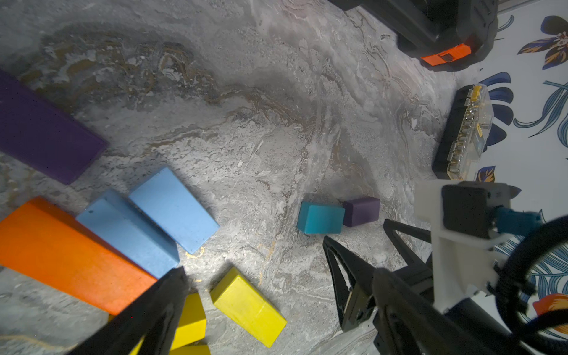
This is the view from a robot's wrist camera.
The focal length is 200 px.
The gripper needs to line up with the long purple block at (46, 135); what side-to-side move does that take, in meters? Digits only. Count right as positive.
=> -0.122
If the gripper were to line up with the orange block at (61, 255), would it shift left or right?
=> left
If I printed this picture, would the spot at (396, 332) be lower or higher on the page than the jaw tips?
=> Lower
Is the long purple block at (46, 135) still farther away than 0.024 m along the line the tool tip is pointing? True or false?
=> True
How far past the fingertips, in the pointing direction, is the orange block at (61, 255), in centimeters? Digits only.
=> 1.7
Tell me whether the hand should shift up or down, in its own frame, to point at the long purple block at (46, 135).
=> up
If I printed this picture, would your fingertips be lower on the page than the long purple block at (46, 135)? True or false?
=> True
